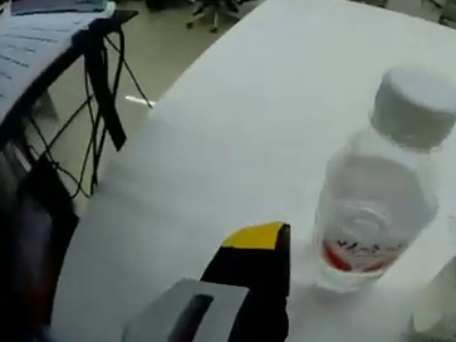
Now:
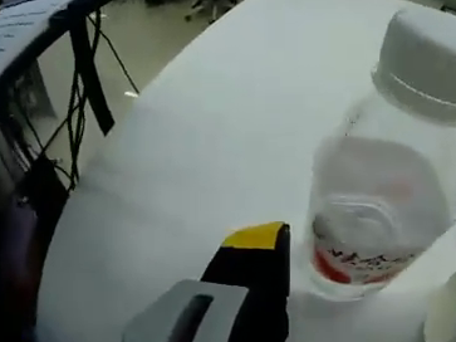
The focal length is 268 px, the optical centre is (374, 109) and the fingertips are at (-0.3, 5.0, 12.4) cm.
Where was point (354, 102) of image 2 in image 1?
[355, 132]
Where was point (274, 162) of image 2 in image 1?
[281, 169]
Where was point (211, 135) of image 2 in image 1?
[223, 145]
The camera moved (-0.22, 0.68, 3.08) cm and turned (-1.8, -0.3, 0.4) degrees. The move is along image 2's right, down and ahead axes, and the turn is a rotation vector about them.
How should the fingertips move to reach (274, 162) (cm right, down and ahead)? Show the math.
In image 1: (281, 169)
Lens distortion: too large to triangulate
Depth ≈ 24.0 cm
Right of the camera ≈ -9.5 cm
Down from the camera ≈ 5.1 cm
From the fingertips = (right, down, depth) − fingertips = (-9.5, 5.1, 24.0) − (-0.3, 5.0, 12.4) = (-9.2, 0.1, 11.6) cm
Between the fingers? no
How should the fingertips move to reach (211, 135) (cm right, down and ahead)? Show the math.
In image 1: (223, 145)
Lens distortion: too large to triangulate
Depth ≈ 24.2 cm
Right of the camera ≈ -17.0 cm
Down from the camera ≈ 2.6 cm
From the fingertips = (right, down, depth) − fingertips = (-17.0, 2.6, 24.2) − (-0.3, 5.0, 12.4) = (-16.7, -2.4, 11.8) cm
Between the fingers? no
